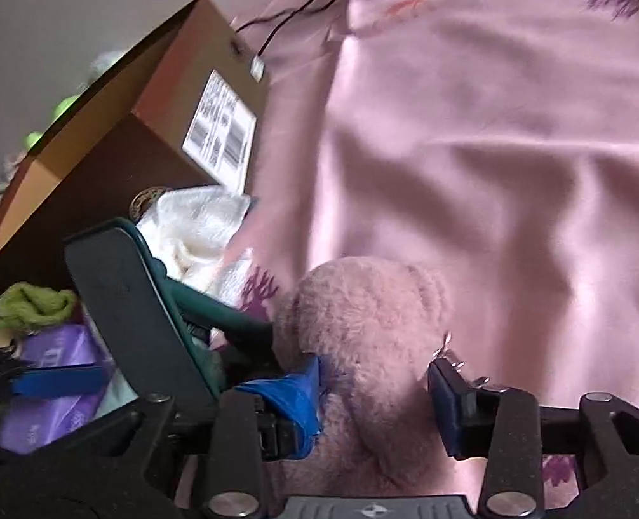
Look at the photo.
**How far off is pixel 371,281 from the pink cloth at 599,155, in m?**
Around 0.125 meters.

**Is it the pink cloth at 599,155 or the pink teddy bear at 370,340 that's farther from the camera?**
Probably the pink cloth.

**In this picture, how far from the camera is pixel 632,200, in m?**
0.164 meters from the camera.

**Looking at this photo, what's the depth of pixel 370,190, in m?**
Maybe 0.262 meters.

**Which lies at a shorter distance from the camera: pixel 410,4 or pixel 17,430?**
Pixel 17,430 is nearer the lens.

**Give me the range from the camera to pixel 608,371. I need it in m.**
0.142 meters.

